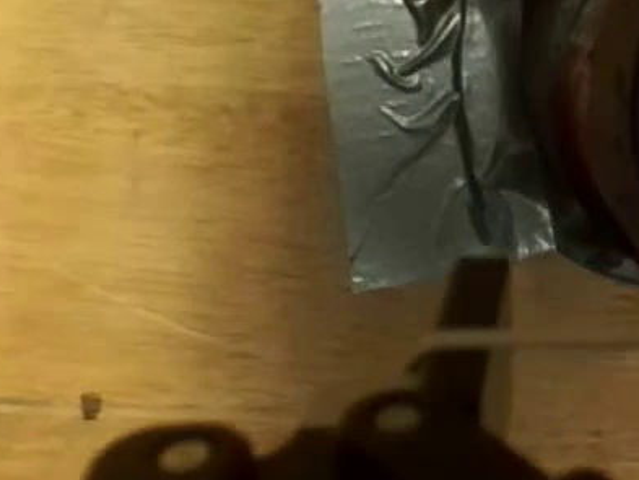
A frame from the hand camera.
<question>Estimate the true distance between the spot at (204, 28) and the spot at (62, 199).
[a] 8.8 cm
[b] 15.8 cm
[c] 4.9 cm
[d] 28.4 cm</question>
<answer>[c]</answer>
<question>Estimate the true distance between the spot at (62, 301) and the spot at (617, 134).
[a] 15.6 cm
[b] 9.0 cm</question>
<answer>[a]</answer>
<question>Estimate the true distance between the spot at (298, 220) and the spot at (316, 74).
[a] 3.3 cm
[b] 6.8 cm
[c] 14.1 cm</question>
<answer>[a]</answer>
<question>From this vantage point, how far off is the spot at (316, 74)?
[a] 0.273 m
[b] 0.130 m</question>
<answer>[a]</answer>
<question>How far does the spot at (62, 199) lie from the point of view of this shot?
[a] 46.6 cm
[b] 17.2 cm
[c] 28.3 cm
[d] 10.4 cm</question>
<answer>[c]</answer>
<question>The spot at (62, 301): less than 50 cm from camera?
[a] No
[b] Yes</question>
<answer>[b]</answer>
